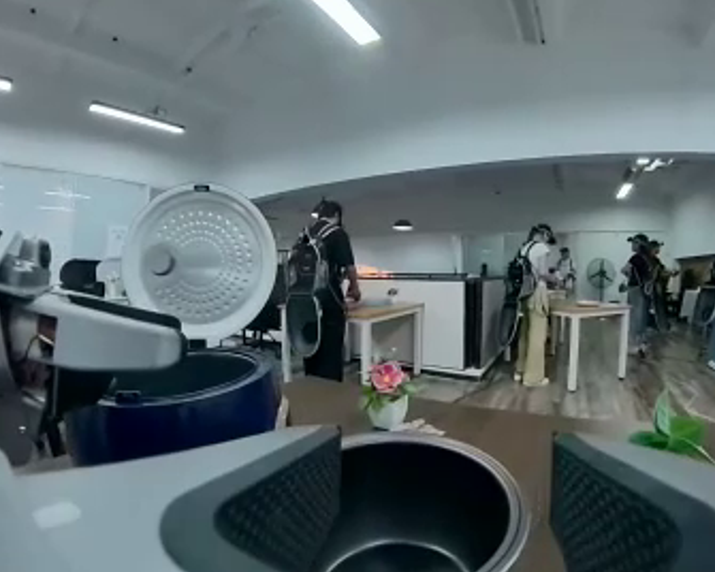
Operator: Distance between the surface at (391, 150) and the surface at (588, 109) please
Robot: 2.02 metres
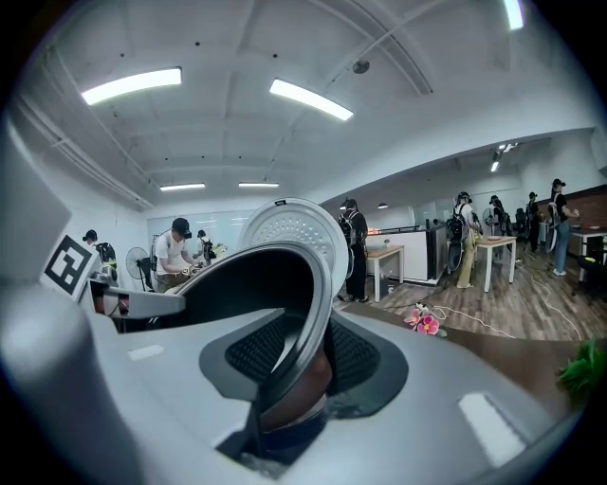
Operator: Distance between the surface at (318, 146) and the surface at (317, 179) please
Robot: 1.02 metres
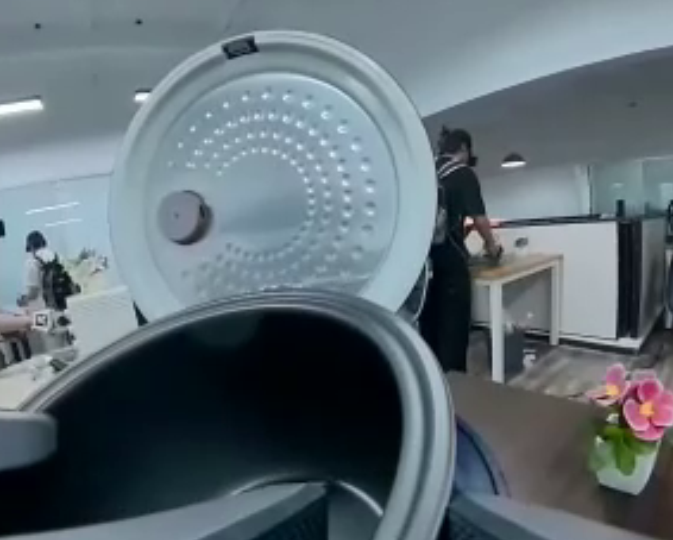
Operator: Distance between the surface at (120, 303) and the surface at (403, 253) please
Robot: 1.45 metres
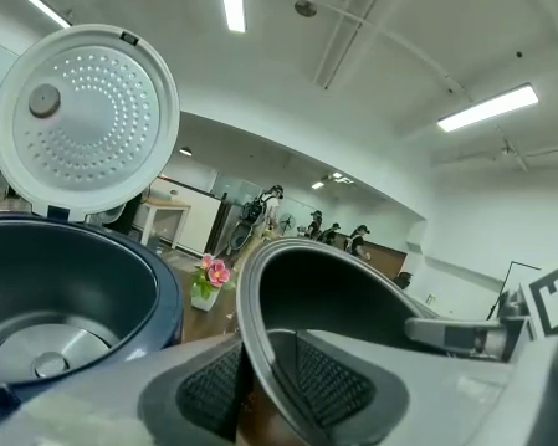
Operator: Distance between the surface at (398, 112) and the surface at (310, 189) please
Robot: 3.37 metres
